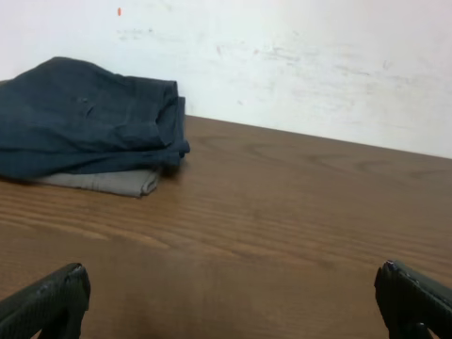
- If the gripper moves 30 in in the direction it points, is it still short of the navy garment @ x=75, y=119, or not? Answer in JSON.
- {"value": false}
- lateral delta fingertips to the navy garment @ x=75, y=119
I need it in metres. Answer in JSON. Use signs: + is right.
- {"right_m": -0.218}
